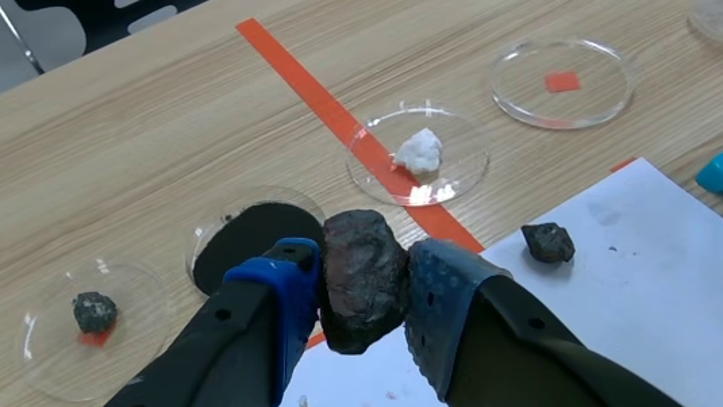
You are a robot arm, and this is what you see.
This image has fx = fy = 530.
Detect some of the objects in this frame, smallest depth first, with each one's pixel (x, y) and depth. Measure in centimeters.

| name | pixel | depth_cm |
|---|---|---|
| clear petri dish | [60, 361] | 30.5 |
| orange tape strip | [435, 221] | 31.9 |
| clear petri dish | [212, 249] | 33.2 |
| white rock | [422, 153] | 33.4 |
| black round disc | [254, 230] | 33.5 |
| clear petri dish | [466, 149] | 34.9 |
| clear petri dish | [560, 84] | 36.8 |
| orange square sticker | [558, 81] | 37.0 |

